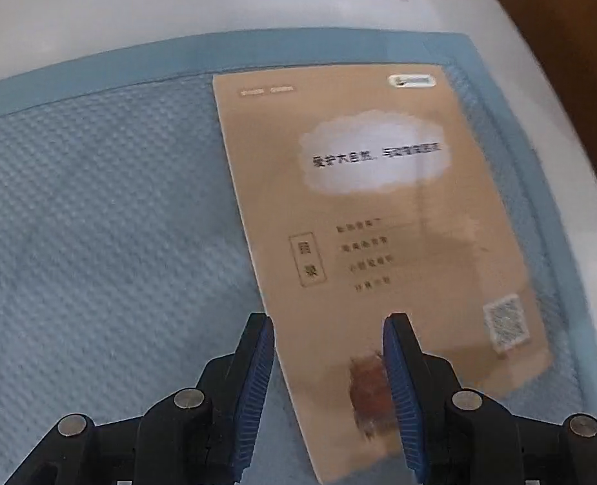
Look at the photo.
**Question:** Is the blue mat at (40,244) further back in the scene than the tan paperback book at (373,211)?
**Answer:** Nope

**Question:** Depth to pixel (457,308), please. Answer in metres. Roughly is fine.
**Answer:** 0.21 metres

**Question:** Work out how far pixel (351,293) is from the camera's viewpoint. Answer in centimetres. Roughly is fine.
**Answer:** 20 centimetres

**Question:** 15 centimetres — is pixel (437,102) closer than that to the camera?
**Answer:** Nope

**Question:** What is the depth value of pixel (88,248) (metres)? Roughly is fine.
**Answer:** 0.18 metres

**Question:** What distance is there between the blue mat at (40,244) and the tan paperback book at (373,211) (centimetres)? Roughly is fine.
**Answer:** 18 centimetres

